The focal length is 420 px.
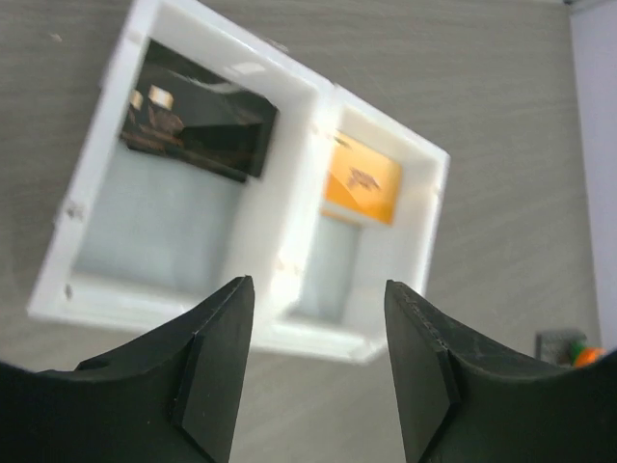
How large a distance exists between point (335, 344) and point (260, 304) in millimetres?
91

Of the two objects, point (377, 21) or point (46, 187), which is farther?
point (377, 21)

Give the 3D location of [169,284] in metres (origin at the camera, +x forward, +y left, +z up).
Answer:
(0.290, 0.096, -0.036)

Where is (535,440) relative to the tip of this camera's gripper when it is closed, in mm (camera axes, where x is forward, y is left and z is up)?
(-100, -25, -7)

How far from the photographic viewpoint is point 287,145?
276 millimetres

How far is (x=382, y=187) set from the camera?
1.117 feet

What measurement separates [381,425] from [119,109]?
35.5 cm

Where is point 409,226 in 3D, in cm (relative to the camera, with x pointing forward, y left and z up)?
(33.4, -8.2, 0.4)

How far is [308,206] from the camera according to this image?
25.9 centimetres

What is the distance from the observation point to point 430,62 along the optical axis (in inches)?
17.08

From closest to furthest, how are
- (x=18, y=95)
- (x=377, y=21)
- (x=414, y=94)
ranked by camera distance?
(x=18, y=95) → (x=377, y=21) → (x=414, y=94)

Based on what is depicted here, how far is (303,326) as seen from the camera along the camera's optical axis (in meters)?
0.302

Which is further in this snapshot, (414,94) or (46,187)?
(414,94)

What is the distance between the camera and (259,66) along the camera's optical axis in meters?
0.255

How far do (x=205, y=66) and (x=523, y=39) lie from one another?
1.513 feet

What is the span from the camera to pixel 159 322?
0.819 feet

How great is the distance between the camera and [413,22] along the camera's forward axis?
42.0cm

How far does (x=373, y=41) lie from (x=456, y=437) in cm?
39.0

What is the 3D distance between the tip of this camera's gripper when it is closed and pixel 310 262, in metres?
0.194

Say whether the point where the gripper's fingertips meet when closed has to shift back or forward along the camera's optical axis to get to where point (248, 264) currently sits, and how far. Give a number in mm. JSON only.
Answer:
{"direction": "forward", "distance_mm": 129}

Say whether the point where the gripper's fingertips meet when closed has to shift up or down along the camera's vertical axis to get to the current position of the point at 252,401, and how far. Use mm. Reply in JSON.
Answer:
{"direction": "down", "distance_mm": 114}

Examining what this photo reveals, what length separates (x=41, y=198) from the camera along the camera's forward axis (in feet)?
0.826

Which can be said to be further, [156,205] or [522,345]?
[522,345]

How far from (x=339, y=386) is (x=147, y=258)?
0.203 metres

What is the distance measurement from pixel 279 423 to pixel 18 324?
0.656ft

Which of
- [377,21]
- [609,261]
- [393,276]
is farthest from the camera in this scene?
[609,261]

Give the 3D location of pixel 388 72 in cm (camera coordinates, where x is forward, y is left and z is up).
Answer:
(40.2, -7.9, 15.4)
